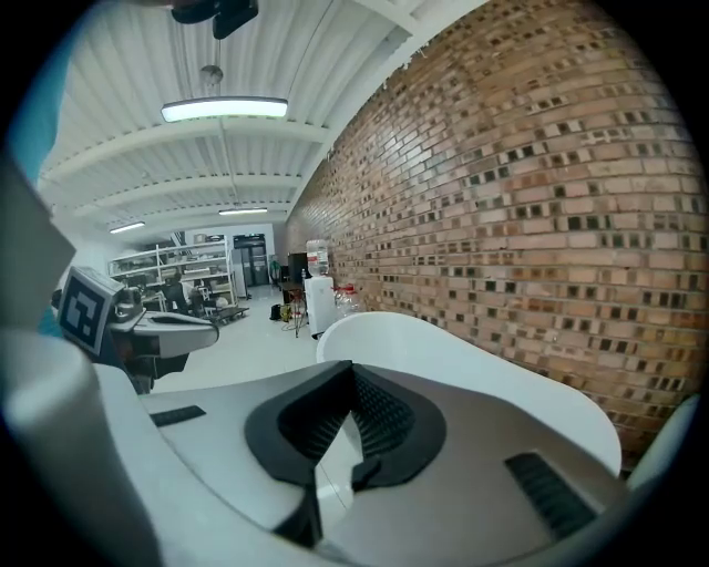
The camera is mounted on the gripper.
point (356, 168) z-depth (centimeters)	140.1
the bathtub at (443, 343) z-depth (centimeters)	82.0
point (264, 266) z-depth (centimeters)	492.0
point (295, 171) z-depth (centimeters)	293.0
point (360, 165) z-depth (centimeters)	133.7
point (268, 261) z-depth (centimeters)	487.8
